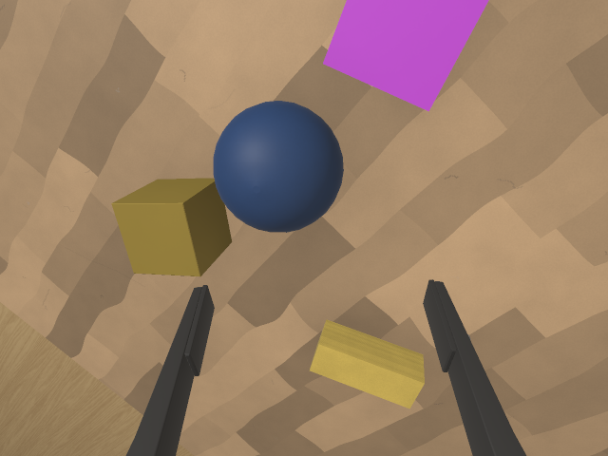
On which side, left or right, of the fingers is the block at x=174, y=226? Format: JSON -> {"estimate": "left"}
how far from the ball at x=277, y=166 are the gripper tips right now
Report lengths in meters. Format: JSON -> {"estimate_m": 0.059}
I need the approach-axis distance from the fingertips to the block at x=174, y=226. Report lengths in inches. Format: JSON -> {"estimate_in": 2.8}
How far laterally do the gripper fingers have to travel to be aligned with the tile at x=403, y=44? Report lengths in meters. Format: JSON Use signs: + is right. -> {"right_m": 0.042}
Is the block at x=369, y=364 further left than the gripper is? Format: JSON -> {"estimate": false}
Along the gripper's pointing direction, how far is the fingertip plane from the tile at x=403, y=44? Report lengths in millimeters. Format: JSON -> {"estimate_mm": 105}
